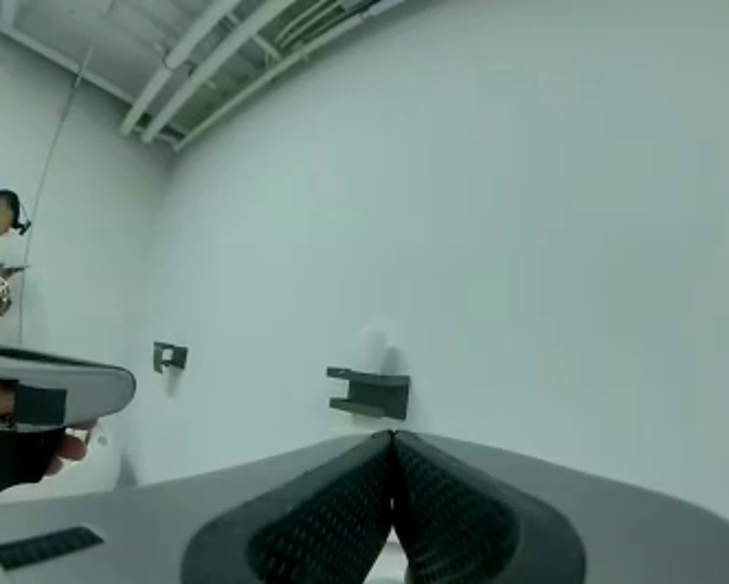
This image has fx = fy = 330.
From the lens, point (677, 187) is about 44.6 centimetres away.
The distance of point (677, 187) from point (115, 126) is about 301.7 centimetres.
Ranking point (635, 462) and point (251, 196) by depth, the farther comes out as point (251, 196).
